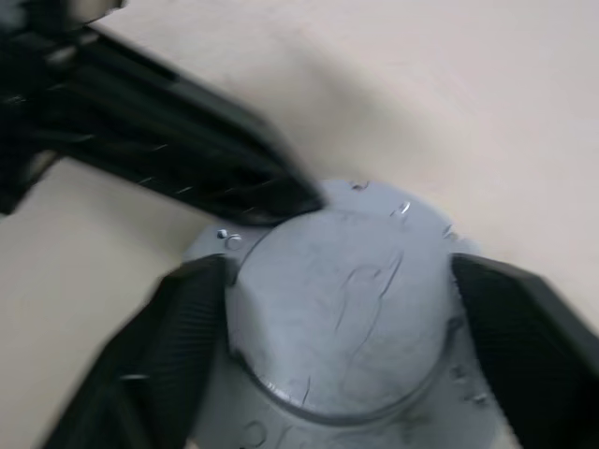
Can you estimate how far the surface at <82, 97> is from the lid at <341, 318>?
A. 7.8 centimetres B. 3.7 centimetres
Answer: A
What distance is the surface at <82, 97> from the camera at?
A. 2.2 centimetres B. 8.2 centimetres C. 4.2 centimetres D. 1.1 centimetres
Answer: B
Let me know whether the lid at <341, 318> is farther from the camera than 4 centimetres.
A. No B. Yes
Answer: B
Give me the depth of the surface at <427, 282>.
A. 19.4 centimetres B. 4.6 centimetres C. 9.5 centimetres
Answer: C
